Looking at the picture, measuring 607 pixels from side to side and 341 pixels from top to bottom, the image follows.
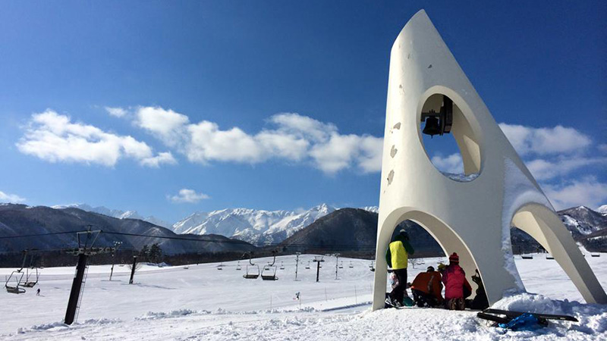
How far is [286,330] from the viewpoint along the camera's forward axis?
24.9 ft

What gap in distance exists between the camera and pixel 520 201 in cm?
903

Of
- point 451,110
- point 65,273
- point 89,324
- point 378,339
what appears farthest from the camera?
point 65,273

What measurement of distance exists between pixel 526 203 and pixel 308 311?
9.30 meters

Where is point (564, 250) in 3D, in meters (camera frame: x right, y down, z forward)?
(6.91, 2.12, 9.93)

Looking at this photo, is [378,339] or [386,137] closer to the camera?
[378,339]

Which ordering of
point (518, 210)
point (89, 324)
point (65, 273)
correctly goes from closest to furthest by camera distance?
point (518, 210) < point (89, 324) < point (65, 273)

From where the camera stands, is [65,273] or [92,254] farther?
[65,273]

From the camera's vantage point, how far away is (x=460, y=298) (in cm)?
868

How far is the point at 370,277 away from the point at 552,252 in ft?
136

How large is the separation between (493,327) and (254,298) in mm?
24681

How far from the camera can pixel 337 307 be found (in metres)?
19.5

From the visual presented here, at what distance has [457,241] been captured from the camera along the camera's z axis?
13.4m

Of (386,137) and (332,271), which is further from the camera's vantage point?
(332,271)

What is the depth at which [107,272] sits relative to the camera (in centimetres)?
5988

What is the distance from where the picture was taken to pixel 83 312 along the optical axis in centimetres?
2412

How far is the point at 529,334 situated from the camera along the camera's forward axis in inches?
241

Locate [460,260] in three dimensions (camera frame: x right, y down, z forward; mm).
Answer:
(5524, 3154, 13148)

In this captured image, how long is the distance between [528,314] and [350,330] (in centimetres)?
318

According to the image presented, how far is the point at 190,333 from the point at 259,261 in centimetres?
7387

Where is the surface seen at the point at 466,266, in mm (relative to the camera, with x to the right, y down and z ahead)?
(5584, 3293, 12859)

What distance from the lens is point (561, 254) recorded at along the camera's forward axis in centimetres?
1023

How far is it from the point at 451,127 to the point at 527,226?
420 centimetres
